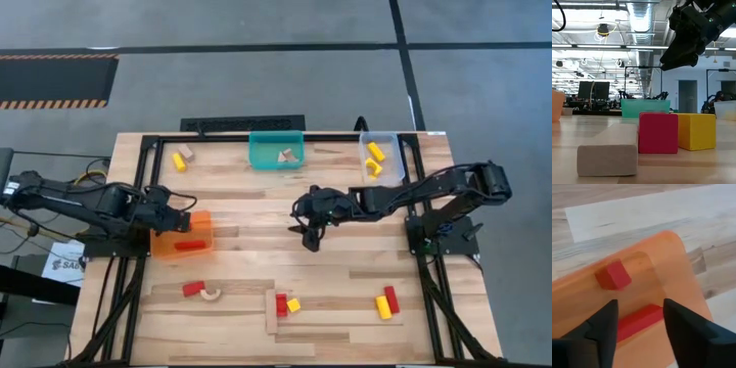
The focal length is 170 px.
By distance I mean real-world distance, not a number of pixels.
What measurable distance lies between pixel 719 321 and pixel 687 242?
14.3cm

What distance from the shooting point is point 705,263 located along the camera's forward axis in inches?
10.83

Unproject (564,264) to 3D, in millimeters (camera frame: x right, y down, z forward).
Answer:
(-96, -14, 190)

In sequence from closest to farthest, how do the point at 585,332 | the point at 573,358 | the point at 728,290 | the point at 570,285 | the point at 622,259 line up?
the point at 573,358 < the point at 585,332 < the point at 570,285 < the point at 622,259 < the point at 728,290

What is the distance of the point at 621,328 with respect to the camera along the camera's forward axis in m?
0.20

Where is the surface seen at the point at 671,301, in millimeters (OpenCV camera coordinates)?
(16, 15, 104)

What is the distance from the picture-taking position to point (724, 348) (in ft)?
0.17

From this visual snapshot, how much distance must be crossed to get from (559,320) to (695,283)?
0.661 feet

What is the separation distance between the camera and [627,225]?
221 mm

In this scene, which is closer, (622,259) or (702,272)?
(622,259)

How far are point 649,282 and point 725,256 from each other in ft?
0.48

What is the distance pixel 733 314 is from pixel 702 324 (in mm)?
267

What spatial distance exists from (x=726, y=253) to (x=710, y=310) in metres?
0.10

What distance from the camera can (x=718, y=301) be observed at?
28.8 centimetres

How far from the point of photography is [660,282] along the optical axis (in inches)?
9.54

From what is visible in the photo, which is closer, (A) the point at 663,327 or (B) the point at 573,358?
(B) the point at 573,358

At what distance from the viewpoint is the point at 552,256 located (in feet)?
0.60

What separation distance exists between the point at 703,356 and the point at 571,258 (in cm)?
17.8

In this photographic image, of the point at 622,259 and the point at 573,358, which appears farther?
the point at 622,259

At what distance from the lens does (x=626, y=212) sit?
8.68 inches

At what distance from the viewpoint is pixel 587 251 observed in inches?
7.89

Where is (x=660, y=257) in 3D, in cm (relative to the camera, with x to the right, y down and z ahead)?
(2.2, -2.6, 24.2)

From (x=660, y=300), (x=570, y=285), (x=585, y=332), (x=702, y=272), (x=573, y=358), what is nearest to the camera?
(x=573, y=358)
